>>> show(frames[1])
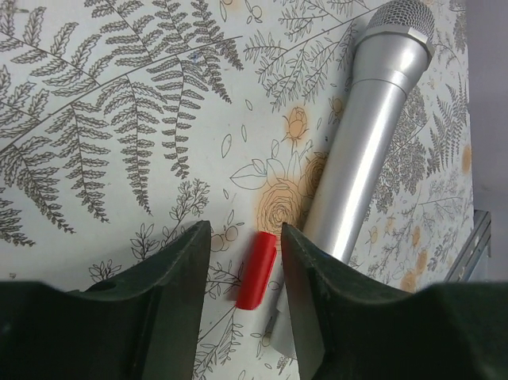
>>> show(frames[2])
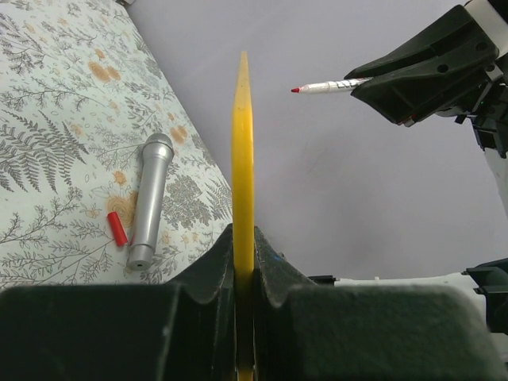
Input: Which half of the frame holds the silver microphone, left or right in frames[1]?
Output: Right
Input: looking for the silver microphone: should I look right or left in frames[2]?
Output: Left
